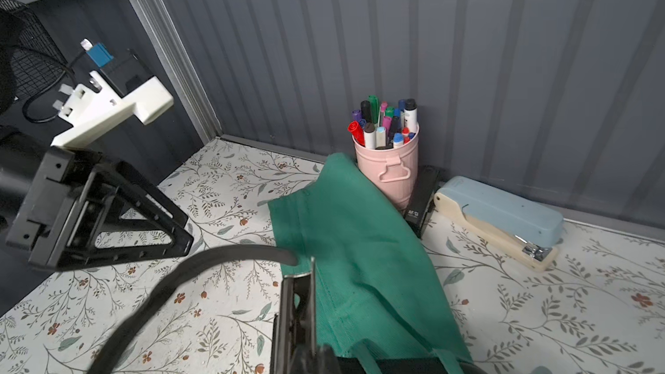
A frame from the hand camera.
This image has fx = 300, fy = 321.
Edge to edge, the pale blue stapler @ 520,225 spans 6.4 cm.
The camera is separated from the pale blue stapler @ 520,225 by 34.2 cm.
